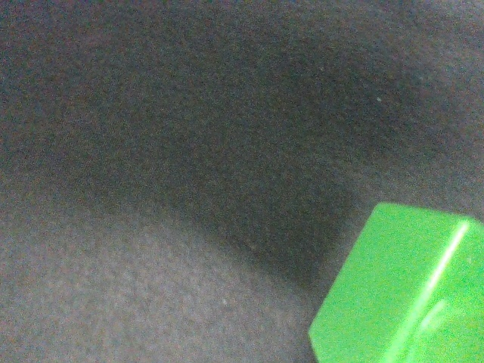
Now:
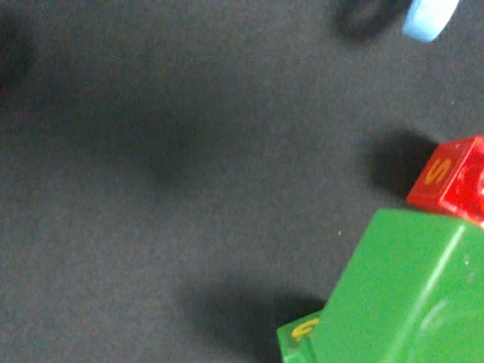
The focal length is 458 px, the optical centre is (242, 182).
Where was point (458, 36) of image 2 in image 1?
out of view
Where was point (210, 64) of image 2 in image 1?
out of view
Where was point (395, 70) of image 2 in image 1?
out of view
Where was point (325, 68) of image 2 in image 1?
out of view
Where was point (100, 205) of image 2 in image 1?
out of view
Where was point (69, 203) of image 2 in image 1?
out of view
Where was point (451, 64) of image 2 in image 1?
out of view
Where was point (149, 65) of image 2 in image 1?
out of view
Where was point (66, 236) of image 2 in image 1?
out of view
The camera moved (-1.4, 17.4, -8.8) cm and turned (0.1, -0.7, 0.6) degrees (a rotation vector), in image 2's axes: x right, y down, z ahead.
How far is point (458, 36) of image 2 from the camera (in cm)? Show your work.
Match in image 1: out of view, so can't triangulate
Depth ≈ 21.6 cm
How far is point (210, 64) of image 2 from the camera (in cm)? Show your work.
Match in image 1: out of view, so can't triangulate
Depth ≈ 21.9 cm
